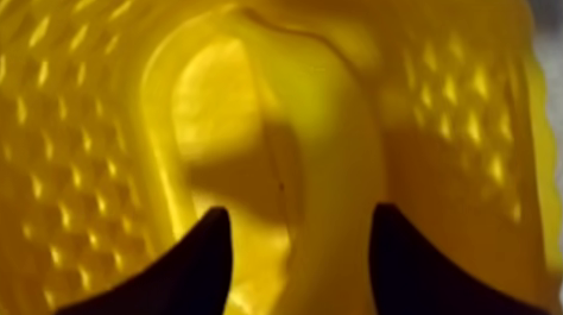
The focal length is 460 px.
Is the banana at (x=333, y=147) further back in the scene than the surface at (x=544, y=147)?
Yes
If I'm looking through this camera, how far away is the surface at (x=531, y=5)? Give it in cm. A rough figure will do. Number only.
19
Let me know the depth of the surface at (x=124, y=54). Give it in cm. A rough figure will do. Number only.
20
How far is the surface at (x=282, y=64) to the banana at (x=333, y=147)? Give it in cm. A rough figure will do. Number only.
4
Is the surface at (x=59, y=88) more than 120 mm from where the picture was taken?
Yes
